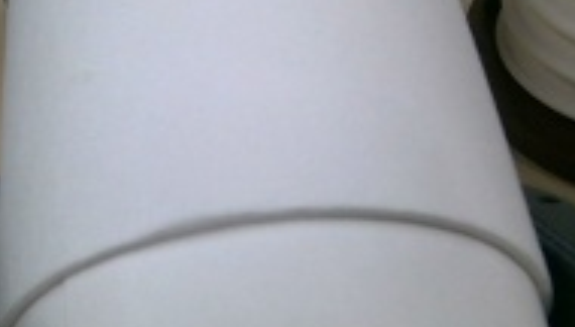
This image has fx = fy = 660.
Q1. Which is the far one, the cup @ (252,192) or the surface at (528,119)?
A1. The surface at (528,119)

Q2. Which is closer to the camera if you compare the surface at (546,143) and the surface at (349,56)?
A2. The surface at (349,56)

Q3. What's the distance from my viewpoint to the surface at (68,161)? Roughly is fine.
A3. 6 centimeters

